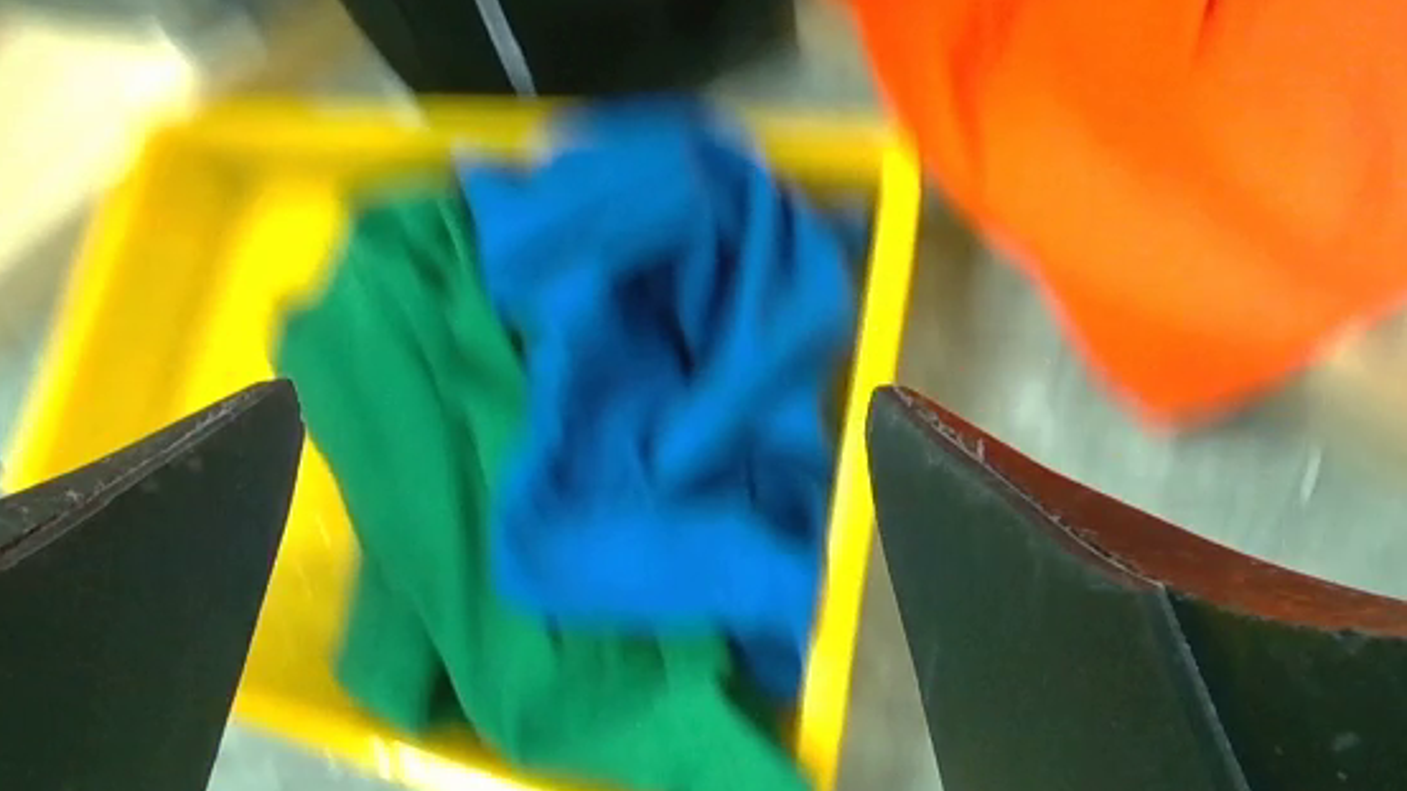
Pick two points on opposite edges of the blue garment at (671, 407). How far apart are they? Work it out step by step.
Actual size ≈ 18.3 cm
Opposite edges: (647, 105), (689, 628)
Size in the image = √((689 − 647)² + (628 − 105)²) = 525 px
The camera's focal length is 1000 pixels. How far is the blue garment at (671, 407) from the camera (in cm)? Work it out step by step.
Distance from the camera = focal length × actual size / size in the image = 1000 × 18.3 / 525 = 34.9 cm
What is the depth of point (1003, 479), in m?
0.105
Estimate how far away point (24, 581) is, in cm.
8.2
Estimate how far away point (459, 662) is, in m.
0.337
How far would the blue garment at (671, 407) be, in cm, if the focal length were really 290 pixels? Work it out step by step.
Distance from the camera = focal length × actual size / size in the image = 290 × 18.3 / 525 = 10.1 cm
